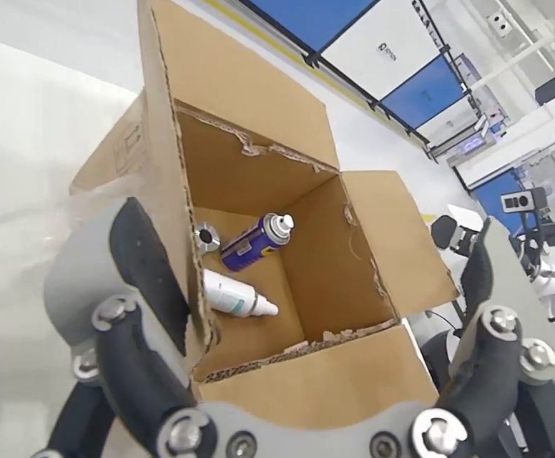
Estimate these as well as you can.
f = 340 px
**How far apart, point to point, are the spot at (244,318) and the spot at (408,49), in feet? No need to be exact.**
13 ft

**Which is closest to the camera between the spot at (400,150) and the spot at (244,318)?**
the spot at (244,318)

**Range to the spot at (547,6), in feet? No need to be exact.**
22 ft

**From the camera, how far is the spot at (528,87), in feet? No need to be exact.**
22 ft

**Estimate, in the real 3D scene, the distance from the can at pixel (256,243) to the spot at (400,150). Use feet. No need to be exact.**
15 ft

